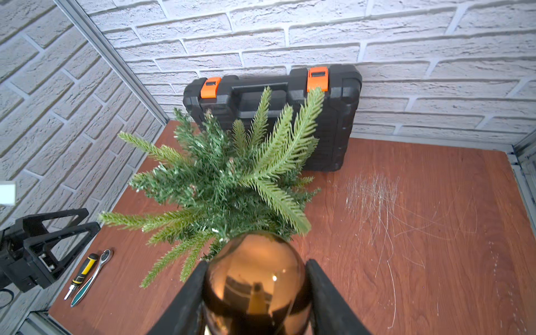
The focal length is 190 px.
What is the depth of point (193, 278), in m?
0.08
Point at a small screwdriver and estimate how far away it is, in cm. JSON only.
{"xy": [92, 258], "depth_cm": 57.6}
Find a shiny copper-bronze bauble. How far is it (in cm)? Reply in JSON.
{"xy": [267, 306], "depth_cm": 6.7}
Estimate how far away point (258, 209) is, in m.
0.24
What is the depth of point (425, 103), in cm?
48.5
